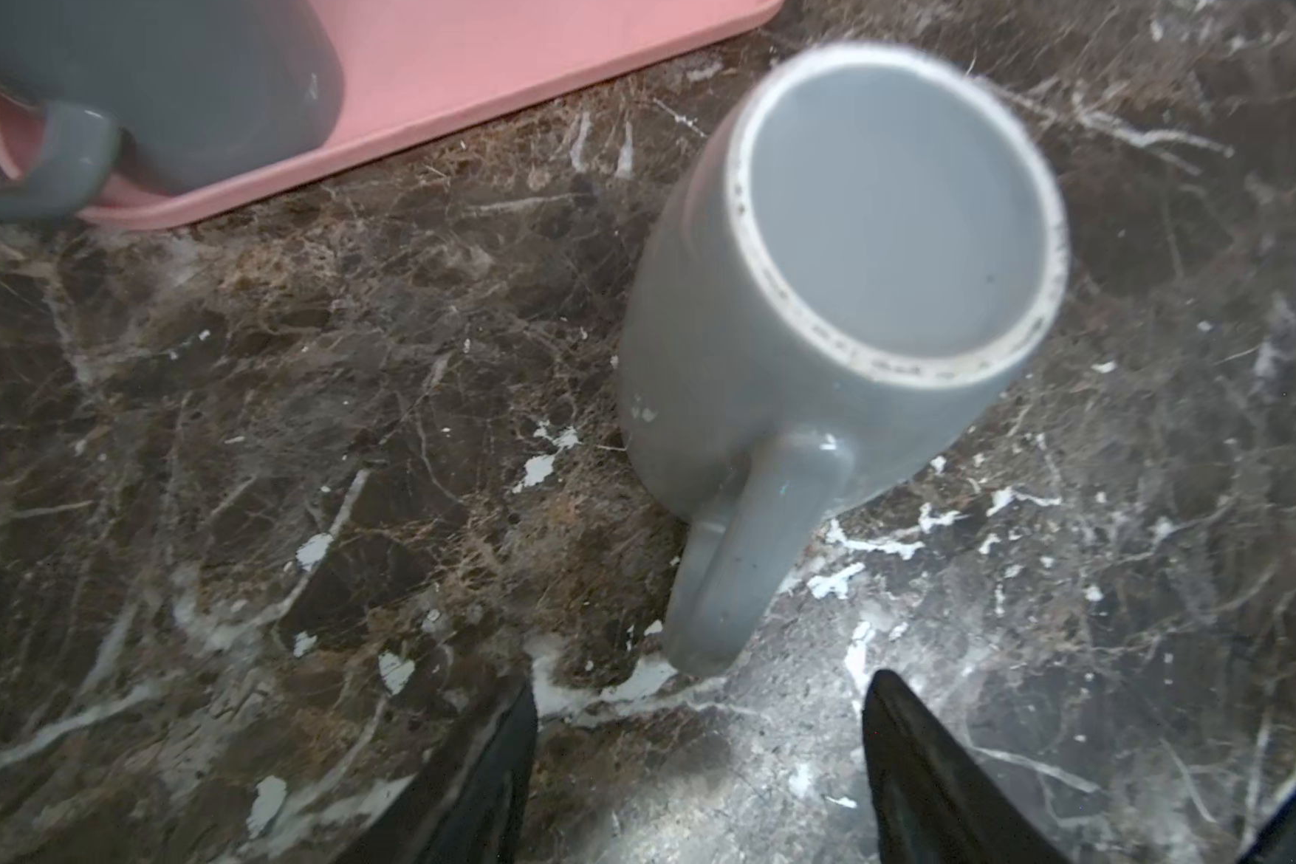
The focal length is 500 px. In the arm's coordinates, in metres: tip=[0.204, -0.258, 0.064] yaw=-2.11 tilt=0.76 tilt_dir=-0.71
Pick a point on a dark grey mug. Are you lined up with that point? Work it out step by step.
Dark grey mug: at (182, 77)
Where the gripper would land, going straight down: (663, 661)
Error right in the picture ≈ -0.125 m
Error up in the picture ≈ 0.134 m
Picture right, in the arm's axes = (cos(yaw), sin(yaw)) = (cos(-2.11), sin(-2.11)) = (-0.513, -0.858)
Picture up, in the arm's axes = (-sin(yaw), cos(yaw)) = (0.858, -0.513)
Move = error right × picture right + error up × picture up = -0.125 × (-0.513, -0.858) + 0.134 × (0.858, -0.513) = (0.179, 0.039) m
New position = tip + move = (0.204, -0.258) + (0.179, 0.039) = (0.383, -0.219) m
Length of the move = √(0.179² + 0.039²) = 0.183 m
Lined up (within 0.02 m)? 0.183 ≥ 0.02, so no
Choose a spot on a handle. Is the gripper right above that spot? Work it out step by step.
Handle: at (793, 487)
Where the gripper would land, going straight down: (663, 661)
Error right in the picture ≈ 0.012 m
Error up in the picture ≈ 0.035 m
Picture right, in the arm's axes = (cos(yaw), sin(yaw)) = (cos(-2.11), sin(-2.11)) = (-0.513, -0.858)
Picture up, in the arm's axes = (-sin(yaw), cos(yaw)) = (0.858, -0.513)
Move = error right × picture right + error up × picture up = 0.012 × (-0.513, -0.858) + 0.035 × (0.858, -0.513) = (0.024, -0.028) m
New position = tip + move = (0.204, -0.258) + (0.024, -0.028) = (0.228, -0.286) m
Length of the move = √(0.024² + (-0.028)²) = 0.037 m
Lined up (within 0.02 m)? 0.037 ≥ 0.02, so no
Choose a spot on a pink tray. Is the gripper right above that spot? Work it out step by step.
Pink tray: at (453, 49)
Where the gripper would land, going straight down: (663, 661)
Error right in the picture ≈ -0.078 m
Error up in the picture ≈ 0.193 m
Picture right, in the arm's axes = (cos(yaw), sin(yaw)) = (cos(-2.11), sin(-2.11)) = (-0.513, -0.858)
Picture up, in the arm's axes = (-sin(yaw), cos(yaw)) = (0.858, -0.513)
Move = error right × picture right + error up × picture up = -0.078 × (-0.513, -0.858) + 0.193 × (0.858, -0.513) = (0.206, -0.032) m
New position = tip + move = (0.204, -0.258) + (0.206, -0.032) = (0.410, -0.290) m
Length of the move = √(0.206² + (-0.032)²) = 0.208 m
Lined up (within 0.02 m)? 0.208 ≥ 0.02, so no
